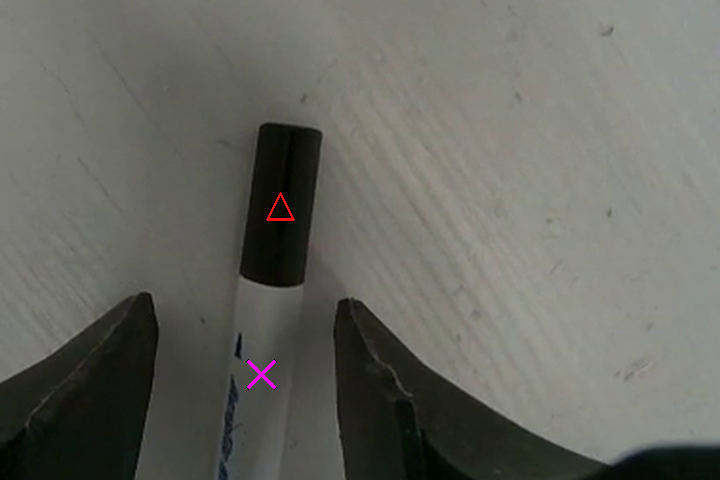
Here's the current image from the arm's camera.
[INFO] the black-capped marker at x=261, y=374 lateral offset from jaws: Right: 0.004 m.
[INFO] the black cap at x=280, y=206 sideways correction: Right: 0.007 m.
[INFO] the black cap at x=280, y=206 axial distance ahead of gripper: 0.011 m.
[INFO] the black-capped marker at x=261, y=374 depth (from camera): 0.144 m.
